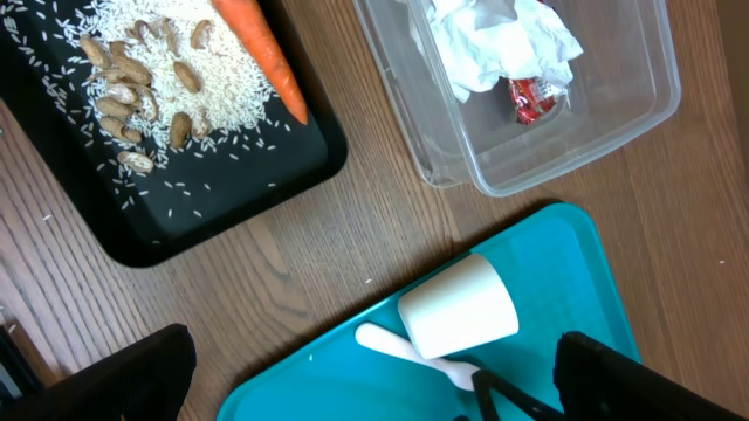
Question: If air were blown at the carrot at column 253, row 25 from the photo's middle outward, which way would the carrot at column 253, row 25 be pushed, right or left?
Answer: Left.

Question: If x increases rightward in the image, is the image x of the white cup at column 457, row 310 minus the image x of the carrot at column 253, row 25 positive or negative?
Answer: Positive.

Question: Cropping slivers off the image's upper edge, which object is lost sooner, the white cup at column 457, row 310 or the carrot at column 253, row 25?
Answer: The carrot.

